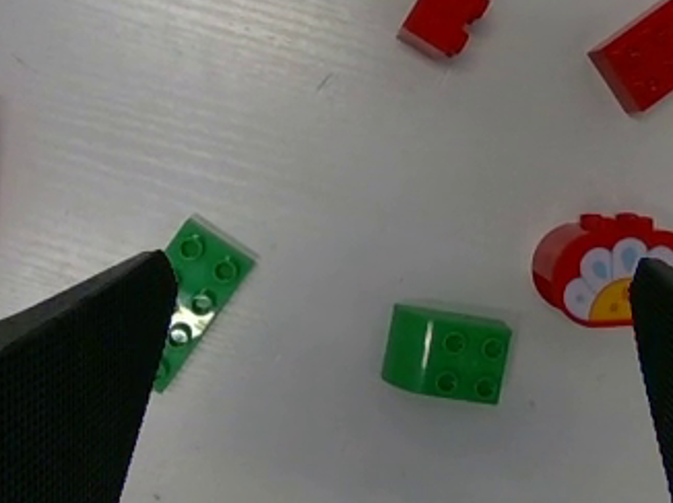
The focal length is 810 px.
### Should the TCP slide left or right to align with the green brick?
The answer is right.

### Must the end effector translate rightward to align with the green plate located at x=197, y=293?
No

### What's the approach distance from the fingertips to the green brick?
Estimated 6.8 centimetres.

